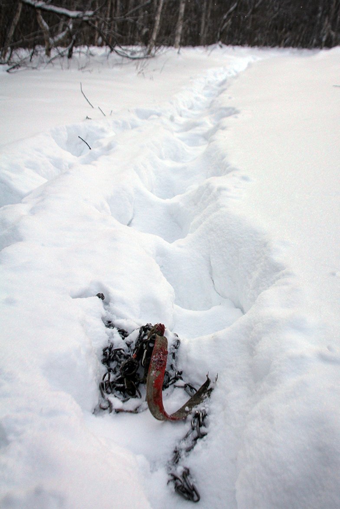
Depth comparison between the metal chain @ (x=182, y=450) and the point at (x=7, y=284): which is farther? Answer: the point at (x=7, y=284)
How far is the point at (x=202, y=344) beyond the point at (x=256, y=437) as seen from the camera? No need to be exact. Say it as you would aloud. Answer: two hundred twenty-eight millimetres
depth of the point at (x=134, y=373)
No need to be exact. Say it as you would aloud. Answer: one thousand one hundred thirty-four millimetres
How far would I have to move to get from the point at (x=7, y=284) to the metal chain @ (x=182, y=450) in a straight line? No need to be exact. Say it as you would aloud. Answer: eight hundred sixteen millimetres
